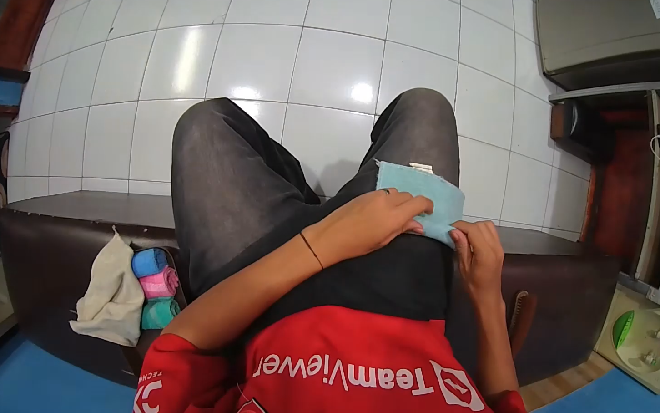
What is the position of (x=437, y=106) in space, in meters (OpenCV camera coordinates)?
(0.175, -0.170, 0.423)

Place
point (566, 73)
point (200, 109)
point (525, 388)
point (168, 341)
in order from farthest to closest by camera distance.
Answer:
point (566, 73) > point (525, 388) > point (200, 109) > point (168, 341)

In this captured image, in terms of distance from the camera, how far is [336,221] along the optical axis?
31.1cm

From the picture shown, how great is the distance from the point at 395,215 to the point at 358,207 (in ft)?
0.14

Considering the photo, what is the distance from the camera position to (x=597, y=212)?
970mm

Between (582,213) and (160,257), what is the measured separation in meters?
1.84

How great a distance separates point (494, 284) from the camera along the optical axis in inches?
12.22

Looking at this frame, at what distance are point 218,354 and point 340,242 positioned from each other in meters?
0.19

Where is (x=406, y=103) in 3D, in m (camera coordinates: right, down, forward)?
(0.124, -0.174, 0.434)

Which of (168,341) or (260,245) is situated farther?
(260,245)

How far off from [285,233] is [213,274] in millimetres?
112

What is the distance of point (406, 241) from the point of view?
0.34 meters

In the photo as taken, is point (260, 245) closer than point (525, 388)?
Yes

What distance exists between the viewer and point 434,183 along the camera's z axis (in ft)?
1.19

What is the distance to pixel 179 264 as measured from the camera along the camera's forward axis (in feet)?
1.31

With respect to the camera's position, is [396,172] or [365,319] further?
[396,172]

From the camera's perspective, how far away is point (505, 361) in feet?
0.96

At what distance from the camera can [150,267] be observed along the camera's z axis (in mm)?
350

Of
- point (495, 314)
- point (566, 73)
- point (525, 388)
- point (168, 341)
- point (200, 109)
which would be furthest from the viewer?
point (566, 73)

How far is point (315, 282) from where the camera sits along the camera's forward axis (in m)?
0.31

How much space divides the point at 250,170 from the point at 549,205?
53.61 inches

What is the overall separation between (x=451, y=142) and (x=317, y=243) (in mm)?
285

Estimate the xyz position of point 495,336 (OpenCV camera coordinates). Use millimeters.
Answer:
(225, 178, 304)
